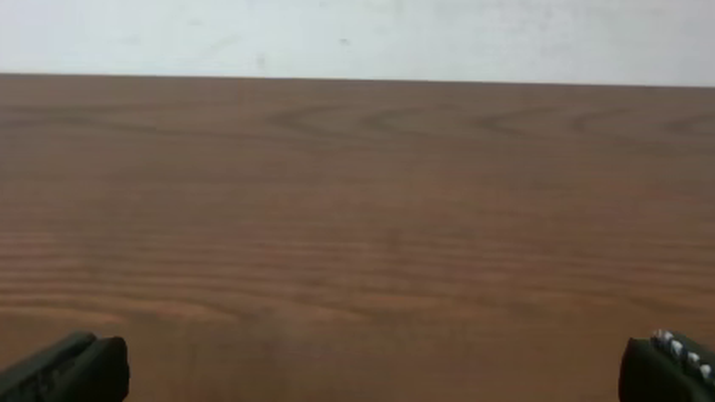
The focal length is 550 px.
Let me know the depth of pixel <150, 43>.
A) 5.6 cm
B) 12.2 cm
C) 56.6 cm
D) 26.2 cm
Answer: C
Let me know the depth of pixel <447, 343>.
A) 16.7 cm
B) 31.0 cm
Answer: B
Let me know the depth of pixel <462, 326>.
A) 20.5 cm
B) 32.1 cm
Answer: B
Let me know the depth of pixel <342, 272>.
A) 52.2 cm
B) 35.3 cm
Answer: B
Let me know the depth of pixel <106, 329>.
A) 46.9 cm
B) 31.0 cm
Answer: B
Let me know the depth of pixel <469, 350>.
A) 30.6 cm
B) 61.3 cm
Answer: A
